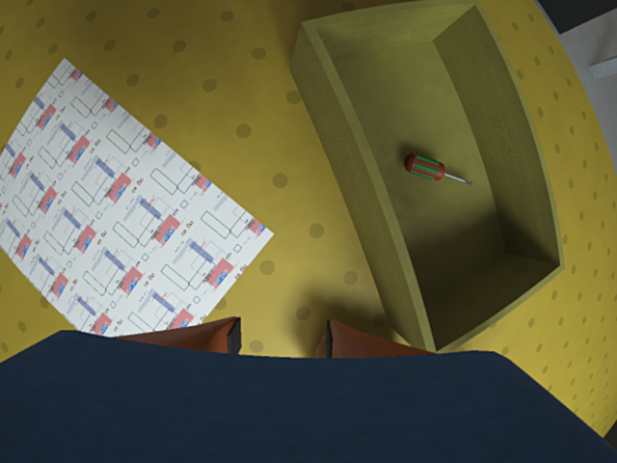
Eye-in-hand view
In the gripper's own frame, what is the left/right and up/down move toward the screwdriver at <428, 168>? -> Correction is 12.2 centimeters to the right and 9.5 centimeters up.
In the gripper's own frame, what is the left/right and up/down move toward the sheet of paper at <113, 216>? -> Correction is 16.9 centimeters to the left and 5.1 centimeters up.
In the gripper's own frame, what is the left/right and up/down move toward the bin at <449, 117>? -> Correction is 16.0 centimeters to the right and 15.4 centimeters up.
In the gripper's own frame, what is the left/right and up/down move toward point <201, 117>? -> Correction is 8.4 centimeters to the left and 14.0 centimeters up.
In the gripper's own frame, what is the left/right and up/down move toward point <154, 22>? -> Correction is 14.0 centimeters to the left and 24.8 centimeters up.
